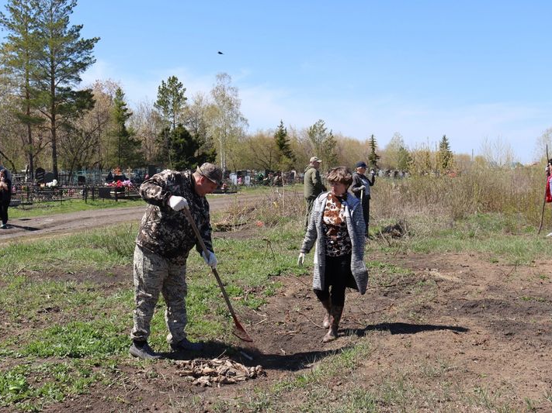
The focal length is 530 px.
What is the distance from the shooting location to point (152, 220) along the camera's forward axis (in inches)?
185

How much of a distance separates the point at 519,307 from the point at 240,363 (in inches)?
143

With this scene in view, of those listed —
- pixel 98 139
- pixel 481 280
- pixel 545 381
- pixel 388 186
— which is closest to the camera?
pixel 545 381

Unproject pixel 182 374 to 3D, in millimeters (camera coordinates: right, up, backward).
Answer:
(-816, -1463, -4587)

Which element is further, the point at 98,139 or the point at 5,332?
the point at 98,139

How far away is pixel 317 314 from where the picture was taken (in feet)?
21.5

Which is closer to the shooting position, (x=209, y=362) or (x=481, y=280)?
(x=209, y=362)

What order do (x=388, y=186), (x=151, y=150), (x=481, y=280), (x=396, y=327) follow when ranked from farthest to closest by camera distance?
(x=151, y=150)
(x=388, y=186)
(x=481, y=280)
(x=396, y=327)

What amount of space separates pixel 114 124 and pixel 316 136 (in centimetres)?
1751

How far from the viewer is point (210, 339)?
5512 millimetres

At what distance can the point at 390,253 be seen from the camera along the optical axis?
1047cm

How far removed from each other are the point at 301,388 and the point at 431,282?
165 inches

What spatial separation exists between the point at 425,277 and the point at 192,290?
3.58 m

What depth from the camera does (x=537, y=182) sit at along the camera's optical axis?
53.5ft

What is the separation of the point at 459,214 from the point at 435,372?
12.5 meters

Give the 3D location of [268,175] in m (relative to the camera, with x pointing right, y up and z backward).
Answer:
(-0.67, 2.68, -45.75)

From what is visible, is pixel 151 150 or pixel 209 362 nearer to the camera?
pixel 209 362

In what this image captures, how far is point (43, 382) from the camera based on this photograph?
4.17m

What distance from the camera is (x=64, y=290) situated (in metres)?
7.04

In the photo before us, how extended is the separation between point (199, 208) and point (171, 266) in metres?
0.60

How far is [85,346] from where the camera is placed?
494cm

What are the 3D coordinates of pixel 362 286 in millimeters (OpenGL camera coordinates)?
(868, -798, -5306)

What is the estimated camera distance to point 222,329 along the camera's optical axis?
5.80 meters
